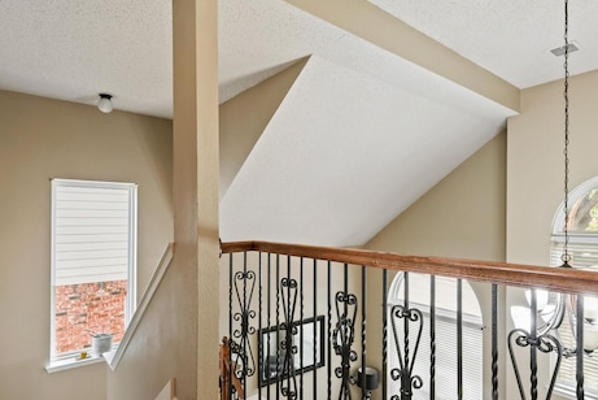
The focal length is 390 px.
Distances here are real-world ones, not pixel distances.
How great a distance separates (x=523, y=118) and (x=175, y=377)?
4.06 metres

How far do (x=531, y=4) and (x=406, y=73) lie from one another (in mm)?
930

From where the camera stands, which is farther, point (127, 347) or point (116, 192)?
point (116, 192)

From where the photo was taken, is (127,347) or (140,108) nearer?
(127,347)

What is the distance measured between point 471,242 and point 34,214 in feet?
15.9

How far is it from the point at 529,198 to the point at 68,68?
4442 mm

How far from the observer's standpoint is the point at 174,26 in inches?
86.3

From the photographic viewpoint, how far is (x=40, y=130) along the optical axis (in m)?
4.03

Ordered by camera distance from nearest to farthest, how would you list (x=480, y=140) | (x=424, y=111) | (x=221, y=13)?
(x=221, y=13) < (x=424, y=111) < (x=480, y=140)

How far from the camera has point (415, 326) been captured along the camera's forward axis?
20.4ft

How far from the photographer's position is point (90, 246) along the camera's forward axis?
4.32m

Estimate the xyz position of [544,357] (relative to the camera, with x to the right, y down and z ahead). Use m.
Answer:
(2.46, 1.58, 3.77)

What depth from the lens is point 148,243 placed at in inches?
183

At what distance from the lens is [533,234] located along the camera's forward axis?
3965mm

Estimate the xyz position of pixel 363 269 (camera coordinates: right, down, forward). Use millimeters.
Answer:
(258, 275, 1532)

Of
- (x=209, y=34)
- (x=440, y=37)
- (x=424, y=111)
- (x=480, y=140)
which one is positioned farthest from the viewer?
(x=480, y=140)

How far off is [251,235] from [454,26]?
298 cm

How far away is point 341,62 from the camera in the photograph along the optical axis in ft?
10.0

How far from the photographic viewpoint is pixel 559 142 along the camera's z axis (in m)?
3.81

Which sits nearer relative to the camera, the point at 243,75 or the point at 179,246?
the point at 179,246

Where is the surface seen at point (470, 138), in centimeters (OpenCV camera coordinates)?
(203, -72, 461)

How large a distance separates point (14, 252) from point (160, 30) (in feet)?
8.98

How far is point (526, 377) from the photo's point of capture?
12.4 ft
